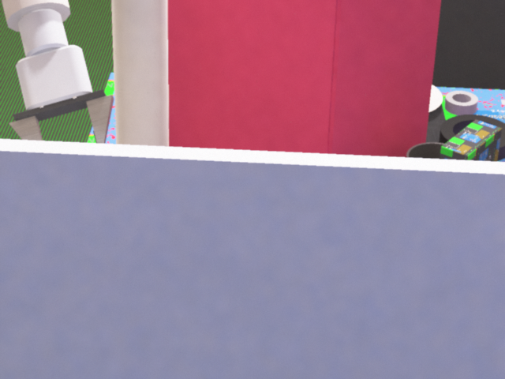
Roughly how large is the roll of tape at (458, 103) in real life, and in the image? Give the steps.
Actual span ≈ 5.2 cm
Edge pixels: (445, 103), (476, 103)
Span in pixels = 476 - 445 = 31 px
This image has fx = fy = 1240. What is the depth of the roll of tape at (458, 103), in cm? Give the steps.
Depth = focal length × actual span / span in pixels = 1240 × 5.2 / 31 = 208.0 cm
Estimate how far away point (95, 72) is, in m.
4.175
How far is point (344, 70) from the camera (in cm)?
159.7
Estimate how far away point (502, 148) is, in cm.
191.4
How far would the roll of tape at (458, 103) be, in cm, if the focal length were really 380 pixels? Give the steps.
Depth = focal length × actual span / span in pixels = 380 × 5.2 / 31 = 63.7 cm
